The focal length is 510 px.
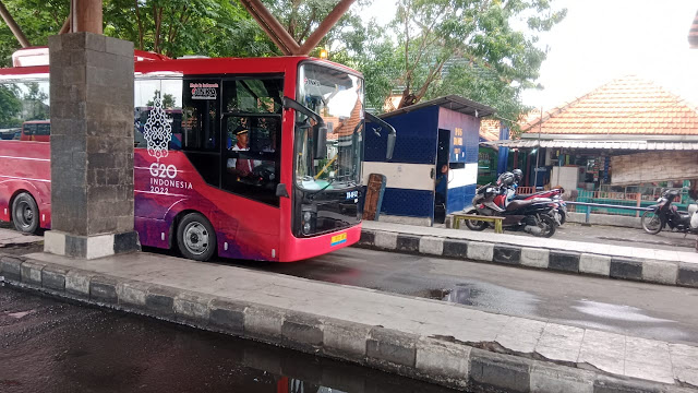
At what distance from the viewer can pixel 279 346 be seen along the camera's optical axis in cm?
485

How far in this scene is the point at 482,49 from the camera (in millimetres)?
12258

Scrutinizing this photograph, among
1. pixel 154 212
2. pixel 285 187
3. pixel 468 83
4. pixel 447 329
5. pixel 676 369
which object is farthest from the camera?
pixel 468 83

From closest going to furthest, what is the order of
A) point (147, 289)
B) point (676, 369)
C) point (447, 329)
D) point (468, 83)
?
point (676, 369)
point (447, 329)
point (147, 289)
point (468, 83)

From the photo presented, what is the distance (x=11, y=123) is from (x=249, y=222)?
5.41 m

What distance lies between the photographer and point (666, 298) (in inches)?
266

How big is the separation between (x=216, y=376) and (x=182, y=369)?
1.07 feet

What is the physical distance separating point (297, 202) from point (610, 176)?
10.2 m

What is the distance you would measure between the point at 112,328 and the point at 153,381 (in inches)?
57.8

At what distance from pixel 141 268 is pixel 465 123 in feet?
29.0

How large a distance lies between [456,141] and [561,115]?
5112 millimetres

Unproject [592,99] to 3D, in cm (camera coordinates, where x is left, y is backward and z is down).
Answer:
(-765, -1591, -303)

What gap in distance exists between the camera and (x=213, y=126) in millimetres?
7160

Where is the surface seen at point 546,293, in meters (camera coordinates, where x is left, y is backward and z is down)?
(-2.65, -6.78, 1.29)

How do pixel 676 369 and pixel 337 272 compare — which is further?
pixel 337 272

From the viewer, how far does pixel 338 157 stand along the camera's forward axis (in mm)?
7227

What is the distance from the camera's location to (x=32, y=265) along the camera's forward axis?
6.55 metres

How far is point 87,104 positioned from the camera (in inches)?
263

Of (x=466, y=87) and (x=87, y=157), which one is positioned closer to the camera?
(x=87, y=157)

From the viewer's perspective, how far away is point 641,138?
43.7ft

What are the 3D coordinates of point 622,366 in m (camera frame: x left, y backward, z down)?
(-2.11, -3.92, 1.31)

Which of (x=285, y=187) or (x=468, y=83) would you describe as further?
(x=468, y=83)

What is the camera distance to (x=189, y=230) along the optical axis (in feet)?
25.1
